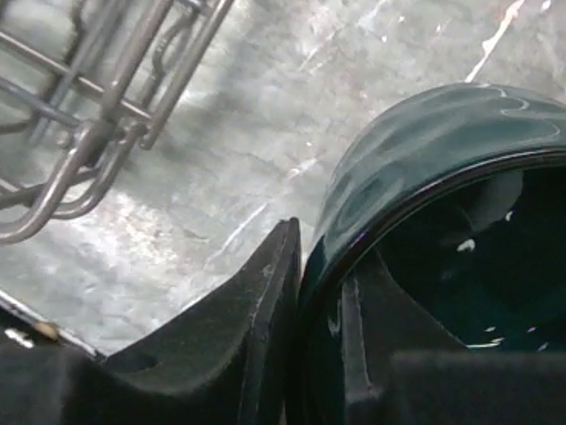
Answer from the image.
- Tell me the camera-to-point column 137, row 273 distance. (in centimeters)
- 24.9 cm
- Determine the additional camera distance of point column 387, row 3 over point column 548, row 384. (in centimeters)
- 19.5 cm
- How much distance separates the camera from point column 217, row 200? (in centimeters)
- 24.2 cm
